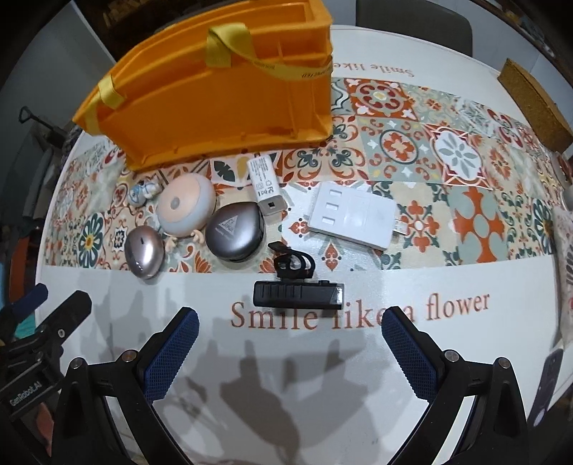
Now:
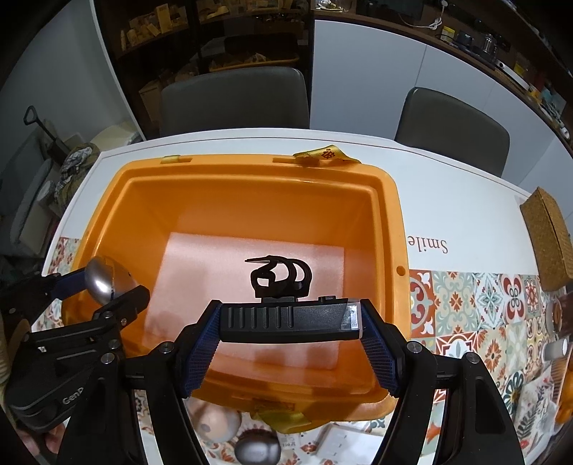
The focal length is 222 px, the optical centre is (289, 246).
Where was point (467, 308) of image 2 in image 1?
[449, 112]
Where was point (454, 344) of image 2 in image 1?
[445, 133]
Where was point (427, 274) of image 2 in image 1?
[395, 83]
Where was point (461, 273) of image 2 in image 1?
[433, 90]
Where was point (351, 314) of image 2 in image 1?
moved
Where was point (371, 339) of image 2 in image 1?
on the gripper
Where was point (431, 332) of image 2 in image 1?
[412, 117]
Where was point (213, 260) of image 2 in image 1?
hidden
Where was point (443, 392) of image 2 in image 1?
[452, 175]
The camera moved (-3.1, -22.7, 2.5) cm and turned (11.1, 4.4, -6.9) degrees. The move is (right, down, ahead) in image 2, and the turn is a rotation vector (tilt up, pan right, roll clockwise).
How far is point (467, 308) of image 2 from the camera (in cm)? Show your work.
Same point in image 1: (449, 112)
Lens distortion: too large to triangulate
Estimated depth: about 25.5 cm
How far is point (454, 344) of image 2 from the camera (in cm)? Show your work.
Same point in image 1: (445, 133)
Lens distortion: too large to triangulate
Estimated depth: about 23.3 cm
